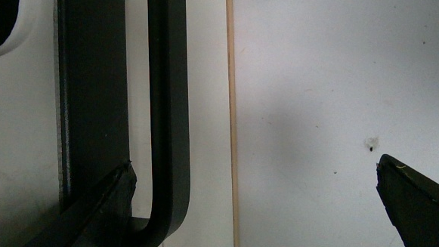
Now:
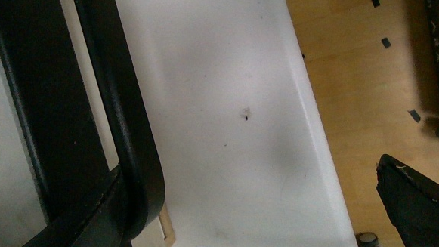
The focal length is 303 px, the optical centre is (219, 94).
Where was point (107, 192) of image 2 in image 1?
on the gripper
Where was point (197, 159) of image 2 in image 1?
[294, 180]
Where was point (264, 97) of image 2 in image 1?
[400, 130]
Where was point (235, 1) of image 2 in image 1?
[395, 18]
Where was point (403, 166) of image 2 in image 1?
on the gripper
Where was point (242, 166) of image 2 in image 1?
[349, 201]
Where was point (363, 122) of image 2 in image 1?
hidden
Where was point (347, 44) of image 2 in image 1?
hidden
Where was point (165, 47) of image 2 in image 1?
[292, 48]
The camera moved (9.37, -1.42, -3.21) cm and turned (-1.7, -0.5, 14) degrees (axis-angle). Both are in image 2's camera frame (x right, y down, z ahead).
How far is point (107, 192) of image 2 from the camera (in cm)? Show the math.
In image 1: it moves with the camera, so can't triangulate
Estimated depth ≈ 8.0 cm
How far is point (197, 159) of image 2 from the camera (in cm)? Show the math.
In image 1: (294, 180)
Lens distortion: small
Corrected for the turn = (294, 180) rotated by (1.7, 0.5, -14) degrees = (314, 150)
Disparity in x = 314 − 197 = 117 px
Pixels from centre = 314 − 219 = 95 px
Depth = (focal length × move right − pixels from centre × move ahead) ÷ disparity = (303 × 9.37 − 95 × (-3.21)) ÷ 117 = (2839.11 − (-304.95)) ÷ 117 = 3144.06 ÷ 117 = 26.9 cm
